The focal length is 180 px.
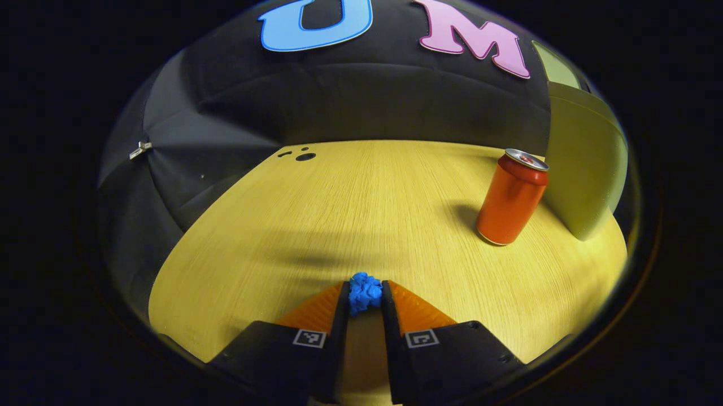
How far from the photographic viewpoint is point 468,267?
5.98 inches

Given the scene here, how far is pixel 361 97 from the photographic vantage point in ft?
1.24

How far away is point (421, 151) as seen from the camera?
42.1cm

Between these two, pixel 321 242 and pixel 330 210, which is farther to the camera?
pixel 330 210

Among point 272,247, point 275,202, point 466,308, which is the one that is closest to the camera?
point 466,308

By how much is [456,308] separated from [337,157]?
1.318ft

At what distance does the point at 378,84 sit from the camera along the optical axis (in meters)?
0.34

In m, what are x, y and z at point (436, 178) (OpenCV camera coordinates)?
(0.138, -0.062, 0.306)

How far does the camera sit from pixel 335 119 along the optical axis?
43.4cm

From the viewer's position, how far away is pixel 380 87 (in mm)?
350

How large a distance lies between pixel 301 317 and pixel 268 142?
0.57 meters

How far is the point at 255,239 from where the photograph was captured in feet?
0.64

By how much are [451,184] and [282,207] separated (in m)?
0.28

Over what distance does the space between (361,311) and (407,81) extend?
50.6cm

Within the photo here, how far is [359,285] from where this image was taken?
0.413 feet

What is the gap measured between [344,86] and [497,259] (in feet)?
1.62

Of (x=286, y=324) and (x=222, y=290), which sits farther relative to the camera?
(x=222, y=290)

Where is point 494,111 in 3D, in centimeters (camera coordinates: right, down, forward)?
(40.4, -33.4, 36.0)

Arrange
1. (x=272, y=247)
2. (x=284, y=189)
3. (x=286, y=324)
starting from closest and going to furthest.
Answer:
(x=286, y=324)
(x=272, y=247)
(x=284, y=189)

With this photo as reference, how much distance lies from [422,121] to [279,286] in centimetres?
51.4

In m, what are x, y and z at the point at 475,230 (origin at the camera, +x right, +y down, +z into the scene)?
(0.144, 0.031, 0.193)

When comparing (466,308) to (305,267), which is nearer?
(466,308)

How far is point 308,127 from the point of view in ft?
1.49
